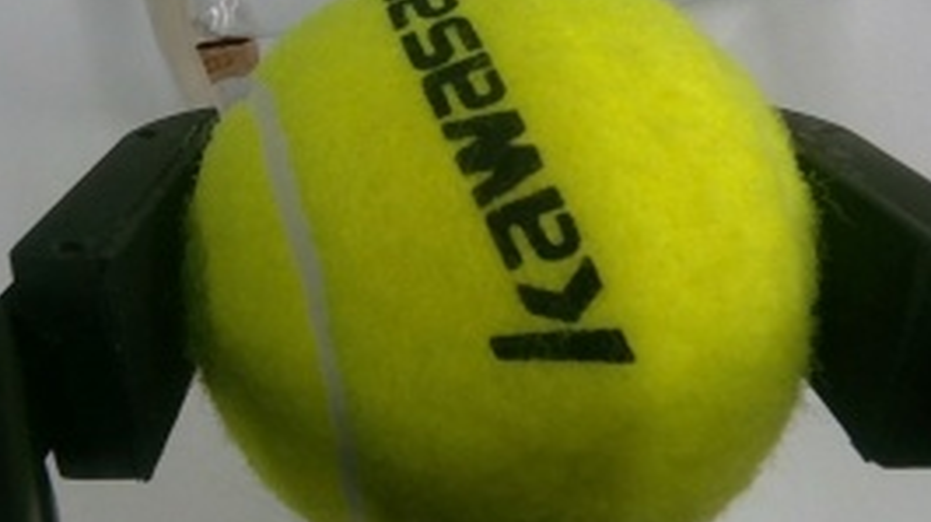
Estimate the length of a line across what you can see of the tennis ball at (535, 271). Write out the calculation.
Physical span ~ 6.3 cm
Edge pixels: (187, 271), (813, 271)
Apparent span = 813 - 187 = 626 px
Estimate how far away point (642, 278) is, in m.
0.063
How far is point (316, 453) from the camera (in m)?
0.068
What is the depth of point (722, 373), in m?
0.064
